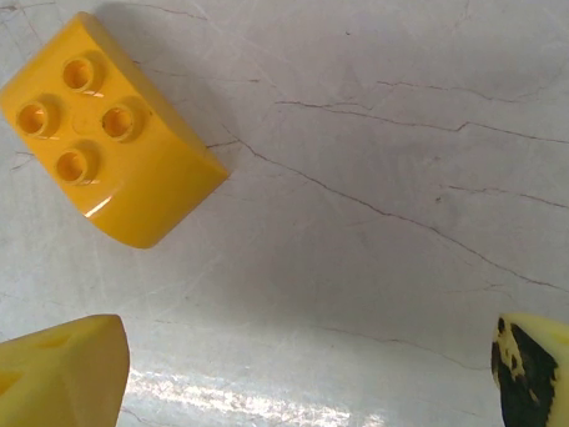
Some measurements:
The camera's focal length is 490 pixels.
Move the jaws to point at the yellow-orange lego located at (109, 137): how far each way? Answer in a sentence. The offset is 48 mm to the left and 24 mm up.
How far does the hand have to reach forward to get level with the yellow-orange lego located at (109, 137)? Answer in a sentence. The yellow-orange lego located at (109, 137) is 41 mm ahead.
